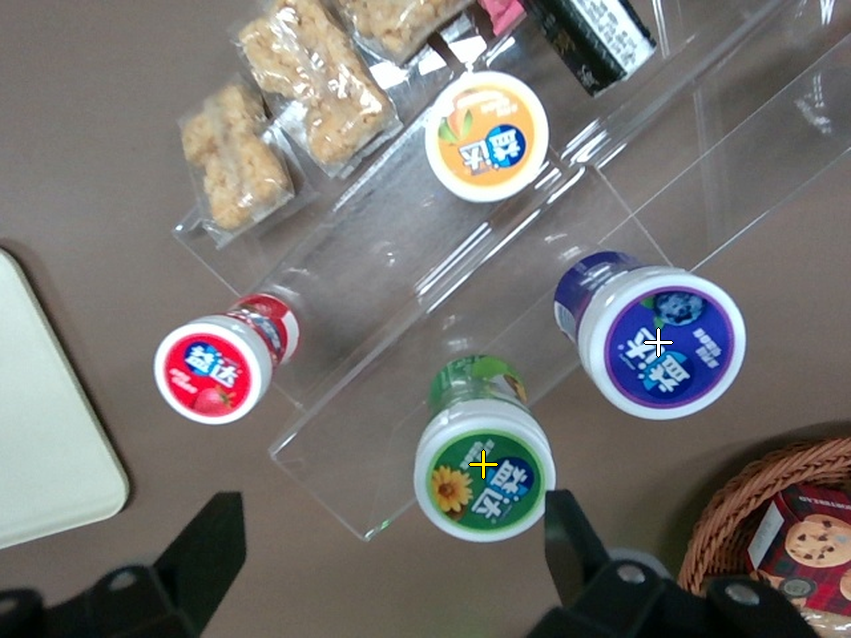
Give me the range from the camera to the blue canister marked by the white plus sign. About 18.0 cm.
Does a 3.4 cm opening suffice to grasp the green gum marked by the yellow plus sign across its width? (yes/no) No.
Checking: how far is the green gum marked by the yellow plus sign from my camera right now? About 19.6 cm.
